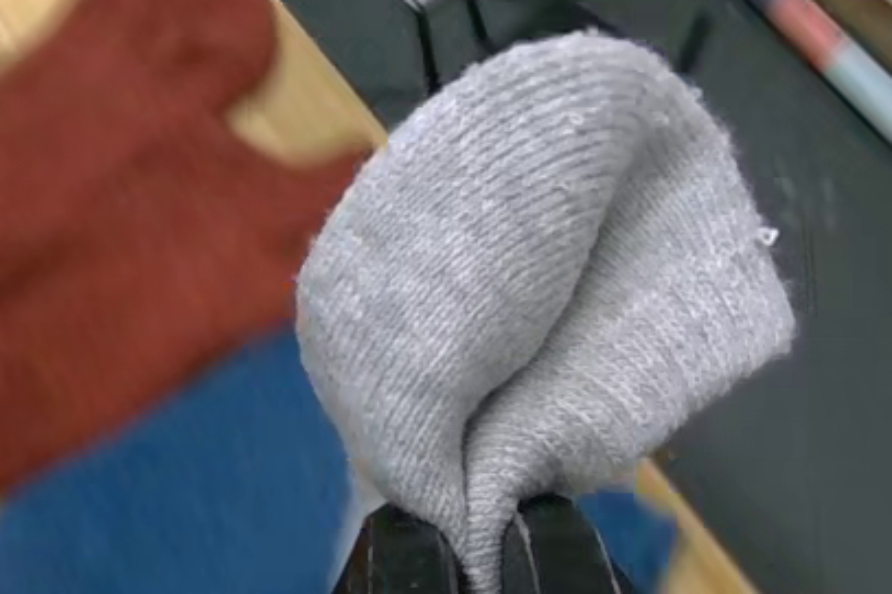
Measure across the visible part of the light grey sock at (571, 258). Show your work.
Actual span ~ 5.3 cm
Endpoints: (373, 481), (705, 110)
Span in pixels = sqrt((705 - 373)**2 + (481 - 110)**2) = 498 px
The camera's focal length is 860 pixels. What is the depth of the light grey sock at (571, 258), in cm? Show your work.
Depth = focal length * actual span / span in pixels = 860 * 5.3 / 498 = 9.2 cm
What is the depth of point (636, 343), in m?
0.09
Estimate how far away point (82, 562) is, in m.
0.27
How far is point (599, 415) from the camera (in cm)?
9.2
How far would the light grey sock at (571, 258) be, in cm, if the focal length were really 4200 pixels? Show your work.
Depth = focal length * actual span / span in pixels = 4200 * 5.3 / 498 = 44.7 cm
